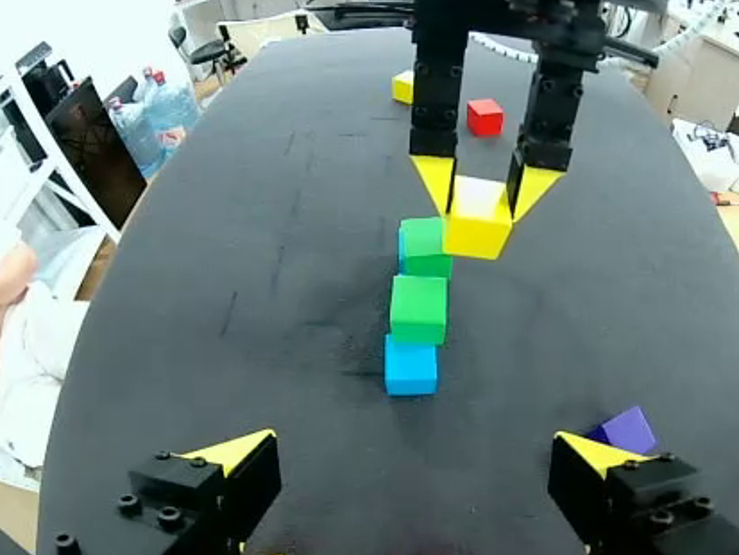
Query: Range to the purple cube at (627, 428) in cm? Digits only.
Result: 17.0
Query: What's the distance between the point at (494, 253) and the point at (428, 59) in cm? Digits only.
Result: 10.5
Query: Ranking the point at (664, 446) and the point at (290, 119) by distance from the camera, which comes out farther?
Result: point at (290, 119)
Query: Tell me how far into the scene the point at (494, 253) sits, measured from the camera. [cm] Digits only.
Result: 19.2
